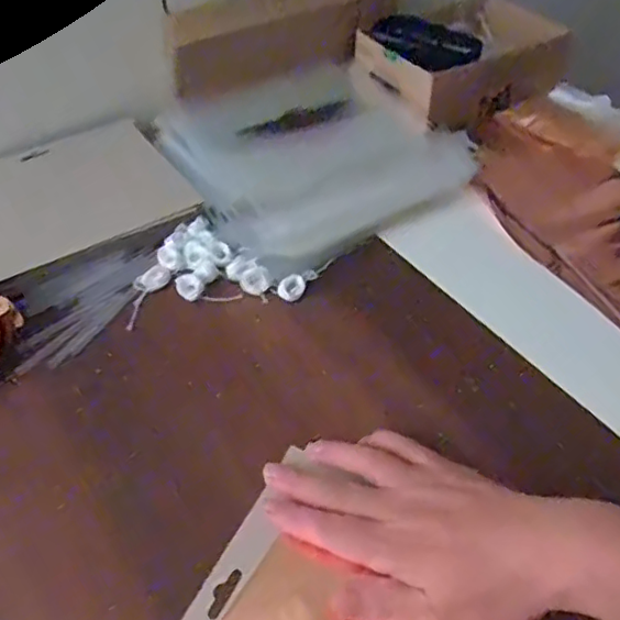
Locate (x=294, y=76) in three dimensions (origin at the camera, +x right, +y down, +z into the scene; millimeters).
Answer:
(-16, -227, 635)

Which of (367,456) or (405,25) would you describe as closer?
(367,456)

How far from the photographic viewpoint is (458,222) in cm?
54.7

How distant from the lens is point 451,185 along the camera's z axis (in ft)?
1.846

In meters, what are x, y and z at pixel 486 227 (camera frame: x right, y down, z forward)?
(0.146, -0.069, 0.541)

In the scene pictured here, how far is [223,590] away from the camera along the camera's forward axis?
34.5 cm

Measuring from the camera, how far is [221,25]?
2.041ft

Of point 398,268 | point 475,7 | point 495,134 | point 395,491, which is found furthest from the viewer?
point 475,7

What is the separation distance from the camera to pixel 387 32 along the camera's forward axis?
2.108 feet

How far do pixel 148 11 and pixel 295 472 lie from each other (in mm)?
453

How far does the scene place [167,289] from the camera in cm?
50.0

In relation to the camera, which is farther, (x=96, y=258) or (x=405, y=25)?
(x=405, y=25)

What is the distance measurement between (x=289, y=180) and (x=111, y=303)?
7.22 inches

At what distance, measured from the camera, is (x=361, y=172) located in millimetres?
571

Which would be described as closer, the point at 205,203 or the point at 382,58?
the point at 205,203

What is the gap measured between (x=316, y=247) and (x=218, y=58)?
235 mm

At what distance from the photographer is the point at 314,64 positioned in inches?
25.39

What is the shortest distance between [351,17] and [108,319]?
0.384 metres

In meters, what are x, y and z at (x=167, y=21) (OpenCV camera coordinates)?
(-0.132, -0.269, 0.607)

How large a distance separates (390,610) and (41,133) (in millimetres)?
504

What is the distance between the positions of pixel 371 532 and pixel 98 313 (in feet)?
0.865

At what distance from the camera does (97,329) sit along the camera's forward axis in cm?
47.9

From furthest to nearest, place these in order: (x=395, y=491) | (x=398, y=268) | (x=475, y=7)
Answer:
(x=475, y=7)
(x=398, y=268)
(x=395, y=491)
